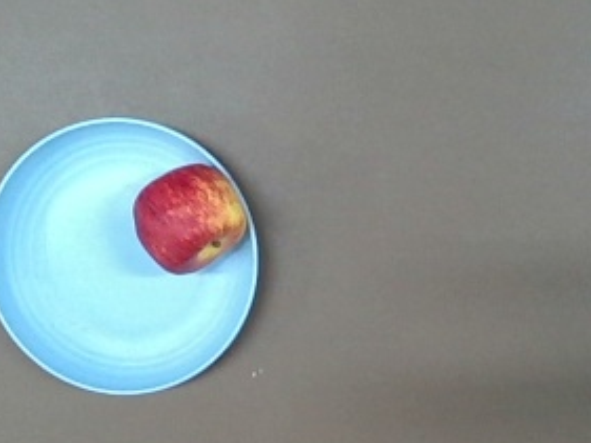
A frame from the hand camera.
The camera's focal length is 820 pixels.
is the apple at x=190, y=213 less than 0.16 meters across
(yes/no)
Yes

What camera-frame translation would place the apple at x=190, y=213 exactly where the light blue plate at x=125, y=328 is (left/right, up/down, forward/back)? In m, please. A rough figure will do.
left by 0.06, down by 0.08, forward by 0.08

